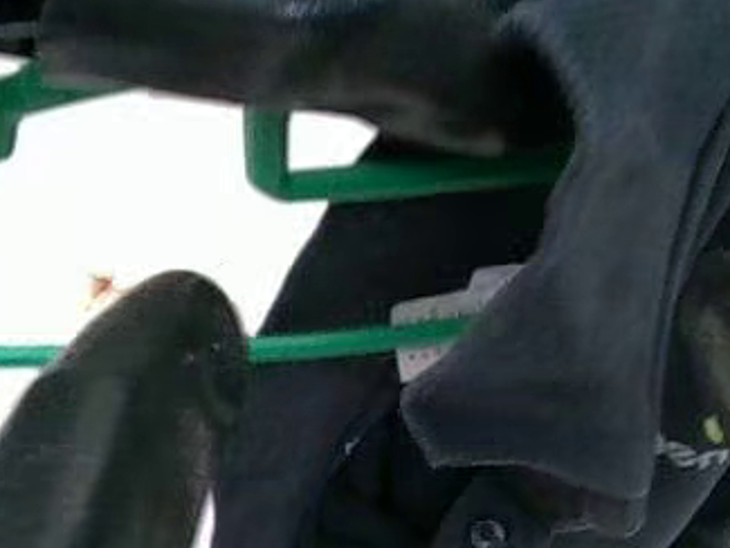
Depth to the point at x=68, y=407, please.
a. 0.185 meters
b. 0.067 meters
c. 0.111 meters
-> b
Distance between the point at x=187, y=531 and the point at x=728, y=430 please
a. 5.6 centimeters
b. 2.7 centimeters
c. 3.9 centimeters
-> a
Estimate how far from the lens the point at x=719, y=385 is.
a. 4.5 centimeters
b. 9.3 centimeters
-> b
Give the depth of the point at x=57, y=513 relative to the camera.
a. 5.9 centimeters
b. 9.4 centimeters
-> a
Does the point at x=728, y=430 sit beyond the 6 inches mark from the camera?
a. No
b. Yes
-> a
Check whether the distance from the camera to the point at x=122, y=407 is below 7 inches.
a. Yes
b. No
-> a
